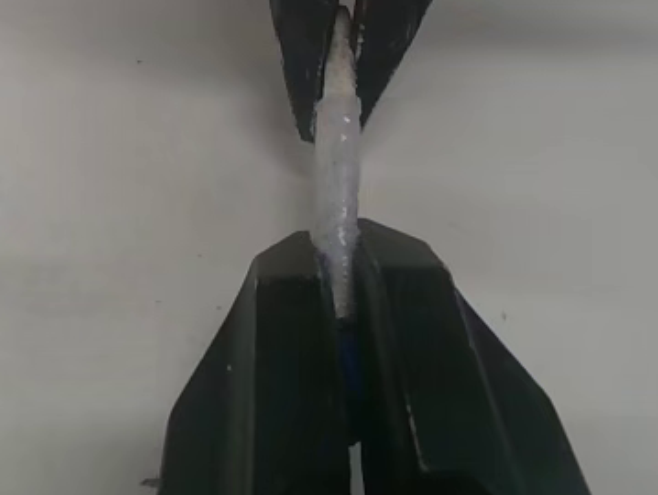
Please report the distance between the lens and pixel (222, 138).
Options: 5.2 cm | 2.4 cm | 1.1 cm | 11.4 cm
=> 11.4 cm
How far is pixel (112, 462) from where the picture was taken?
Options: 9.1 cm | 14.5 cm | 23.1 cm | 36.7 cm
=> 9.1 cm
When you look at this photo, can you tell me which of the two, pixel (484, 176) or pixel (435, 354), is positioned farther away from the camera that took it?
Options: pixel (484, 176) | pixel (435, 354)
=> pixel (484, 176)
depth from camera for pixel (246, 233)
Options: 10.7 cm | 23.0 cm | 49.2 cm
=> 10.7 cm
how far away is pixel (4, 395) from the camera in this shot
Options: 13.7 cm | 9.4 cm | 6.5 cm | 4.4 cm
=> 9.4 cm
What distance is pixel (618, 472) from the camera at?
Options: 9.8 cm | 6.1 cm
=> 9.8 cm
